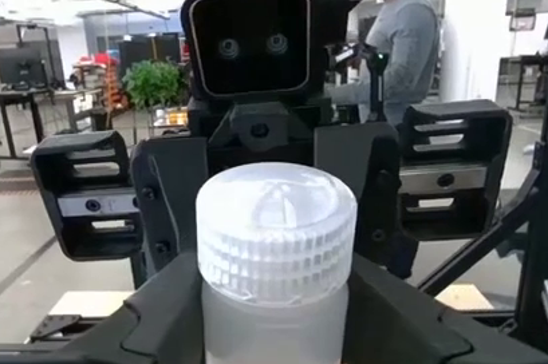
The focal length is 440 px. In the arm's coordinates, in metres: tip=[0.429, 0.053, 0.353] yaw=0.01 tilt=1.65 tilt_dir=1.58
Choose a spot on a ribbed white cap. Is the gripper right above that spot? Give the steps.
Ribbed white cap: at (274, 225)
Spot straight below the gripper: (277, 271)
Offset right in the image: about -0.001 m
Offset up in the image: about -0.025 m (measured in the arm's xy plane; from this camera angle, the point appears above the landing spot)
Image right, in the arm's axes = (cos(yaw), sin(yaw)) = (cos(0.01), sin(0.01)) = (1.000, 0.010)
Image up, in the arm's axes = (-sin(yaw), cos(yaw)) = (-0.010, 1.000)
Move = offset right * image right + offset up * image up = -0.001 * (1.000, 0.010) + (-0.025) * (-0.010, 1.000) = (-0.001, -0.025) m
Goal = tip + move = (0.429, 0.053) + (-0.001, -0.025) = (0.428, 0.028) m
Distance to move = sqrt((-0.001)^2 + (-0.025)^2) = 0.025 m
Lined up (within 0.02 m)? 0.025 >= 0.02, so no
